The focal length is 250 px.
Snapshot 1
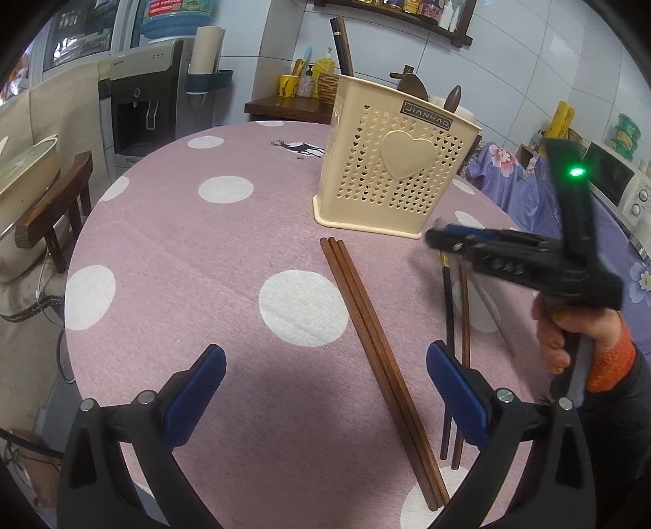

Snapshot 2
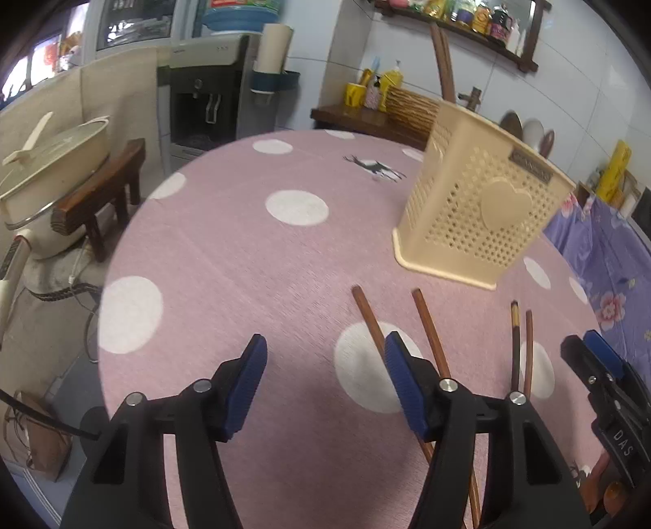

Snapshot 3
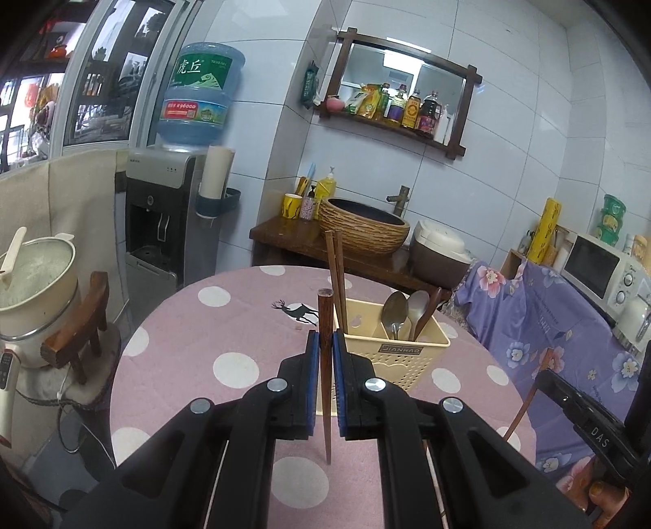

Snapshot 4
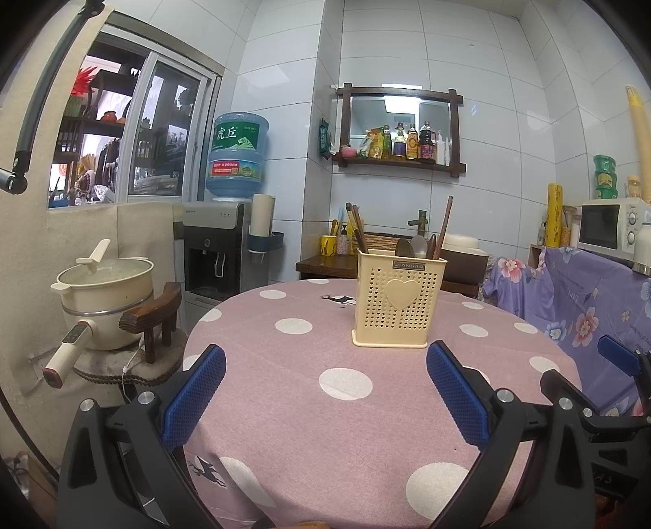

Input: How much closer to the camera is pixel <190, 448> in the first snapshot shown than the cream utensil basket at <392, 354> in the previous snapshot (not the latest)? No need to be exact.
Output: 153 mm
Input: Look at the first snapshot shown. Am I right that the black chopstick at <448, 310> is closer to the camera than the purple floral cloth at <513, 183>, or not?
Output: Yes
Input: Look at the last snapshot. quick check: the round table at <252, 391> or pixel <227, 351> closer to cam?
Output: The round table at <252, 391>
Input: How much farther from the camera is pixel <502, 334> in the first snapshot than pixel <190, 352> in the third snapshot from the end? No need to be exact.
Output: 72 mm
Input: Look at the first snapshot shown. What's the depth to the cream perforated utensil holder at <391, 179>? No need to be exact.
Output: 228 mm
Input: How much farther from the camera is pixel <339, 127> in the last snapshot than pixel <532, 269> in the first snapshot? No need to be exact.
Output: 1225 mm
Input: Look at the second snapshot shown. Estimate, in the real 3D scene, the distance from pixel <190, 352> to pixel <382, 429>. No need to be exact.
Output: 130 mm
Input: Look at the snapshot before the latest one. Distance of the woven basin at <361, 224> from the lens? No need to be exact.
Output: 842 mm
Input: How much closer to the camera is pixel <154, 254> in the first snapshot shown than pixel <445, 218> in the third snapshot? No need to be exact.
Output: 1000 mm
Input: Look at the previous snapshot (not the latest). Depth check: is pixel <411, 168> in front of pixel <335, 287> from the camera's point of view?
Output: No
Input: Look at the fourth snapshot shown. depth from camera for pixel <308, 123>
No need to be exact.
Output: 1012 mm
